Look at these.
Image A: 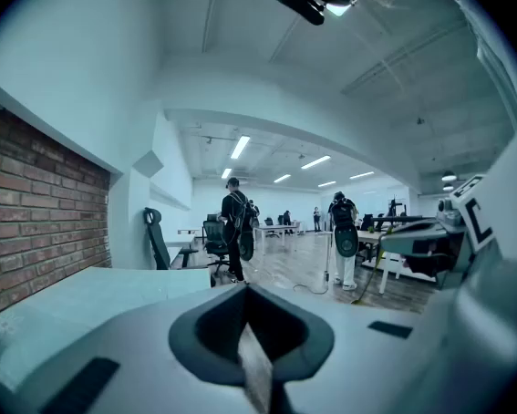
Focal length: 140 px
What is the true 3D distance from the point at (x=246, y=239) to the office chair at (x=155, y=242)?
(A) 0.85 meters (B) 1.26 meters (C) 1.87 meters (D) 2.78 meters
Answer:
B
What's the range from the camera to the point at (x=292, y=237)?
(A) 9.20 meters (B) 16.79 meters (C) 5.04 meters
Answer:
C
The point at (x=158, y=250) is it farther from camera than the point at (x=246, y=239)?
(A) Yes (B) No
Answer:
B
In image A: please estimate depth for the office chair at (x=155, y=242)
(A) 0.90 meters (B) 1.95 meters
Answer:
A
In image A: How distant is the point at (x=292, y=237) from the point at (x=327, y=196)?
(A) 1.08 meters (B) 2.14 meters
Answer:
B
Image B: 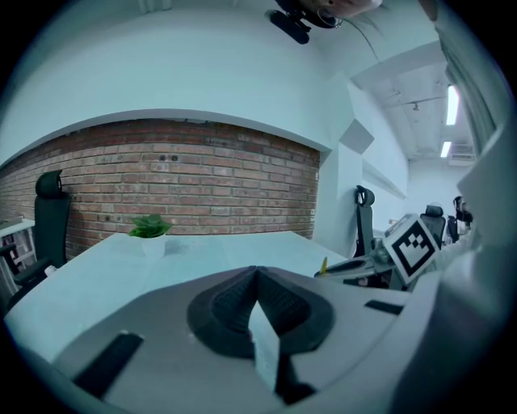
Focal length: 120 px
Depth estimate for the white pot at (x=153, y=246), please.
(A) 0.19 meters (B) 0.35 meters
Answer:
B
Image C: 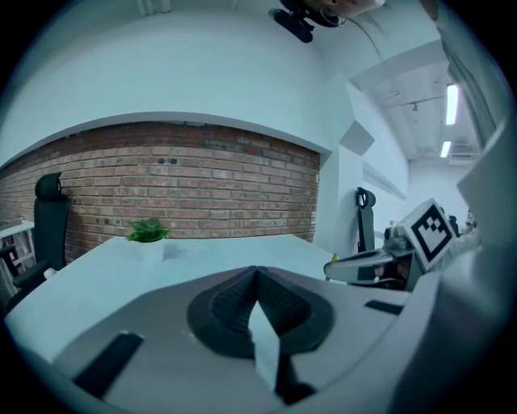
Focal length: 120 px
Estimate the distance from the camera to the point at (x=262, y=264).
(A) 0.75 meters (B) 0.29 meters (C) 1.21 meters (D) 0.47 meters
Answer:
D
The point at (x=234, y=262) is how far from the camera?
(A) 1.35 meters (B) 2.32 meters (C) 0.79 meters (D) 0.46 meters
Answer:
D
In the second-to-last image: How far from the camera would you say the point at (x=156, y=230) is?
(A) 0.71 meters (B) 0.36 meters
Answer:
B
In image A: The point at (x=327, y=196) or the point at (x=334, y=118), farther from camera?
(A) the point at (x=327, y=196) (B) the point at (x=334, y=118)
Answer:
A
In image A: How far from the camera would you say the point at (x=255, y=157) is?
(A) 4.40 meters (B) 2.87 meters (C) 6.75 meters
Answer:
A
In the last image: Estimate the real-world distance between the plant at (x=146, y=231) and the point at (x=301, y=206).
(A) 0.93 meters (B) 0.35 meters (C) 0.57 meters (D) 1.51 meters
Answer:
A
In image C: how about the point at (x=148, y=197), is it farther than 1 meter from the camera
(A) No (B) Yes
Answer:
A
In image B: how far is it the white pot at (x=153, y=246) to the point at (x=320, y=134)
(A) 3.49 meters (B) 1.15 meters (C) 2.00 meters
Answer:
B
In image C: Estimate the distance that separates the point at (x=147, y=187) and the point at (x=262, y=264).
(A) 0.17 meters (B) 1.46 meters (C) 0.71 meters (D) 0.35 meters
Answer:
C
